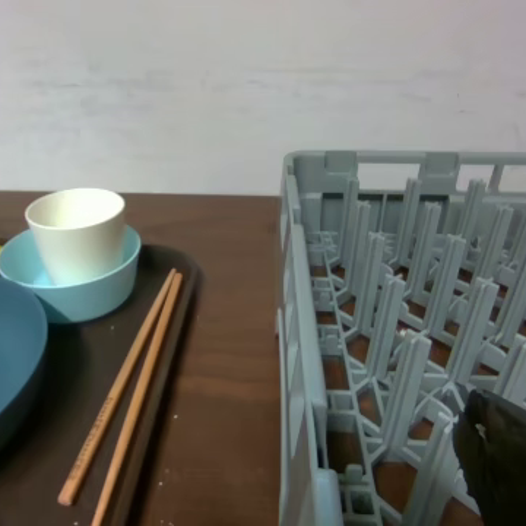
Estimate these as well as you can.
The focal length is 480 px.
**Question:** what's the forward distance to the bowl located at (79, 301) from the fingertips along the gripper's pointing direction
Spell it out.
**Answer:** Twenty-five centimetres

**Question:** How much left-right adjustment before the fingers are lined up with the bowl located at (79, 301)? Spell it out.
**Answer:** Left eleven centimetres

